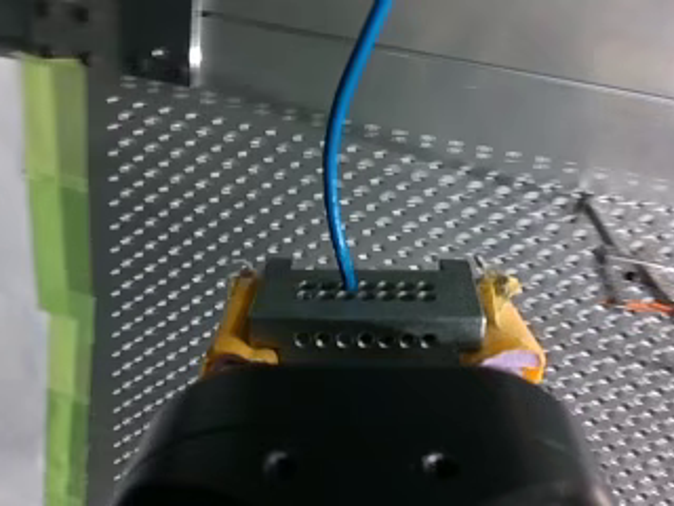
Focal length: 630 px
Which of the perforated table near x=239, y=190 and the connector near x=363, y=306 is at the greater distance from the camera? perforated table
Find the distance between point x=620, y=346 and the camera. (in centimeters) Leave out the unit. 47.1
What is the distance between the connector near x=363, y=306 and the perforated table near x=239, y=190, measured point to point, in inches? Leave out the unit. 14.9
